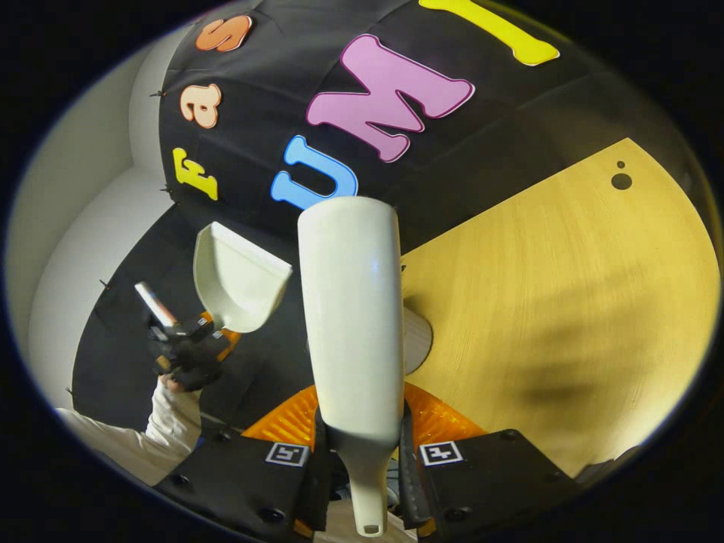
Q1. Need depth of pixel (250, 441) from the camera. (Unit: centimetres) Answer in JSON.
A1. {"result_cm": 6}

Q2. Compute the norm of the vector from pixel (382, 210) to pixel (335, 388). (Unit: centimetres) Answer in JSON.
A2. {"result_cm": 8}

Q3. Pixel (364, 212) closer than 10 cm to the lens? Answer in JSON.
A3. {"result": true}

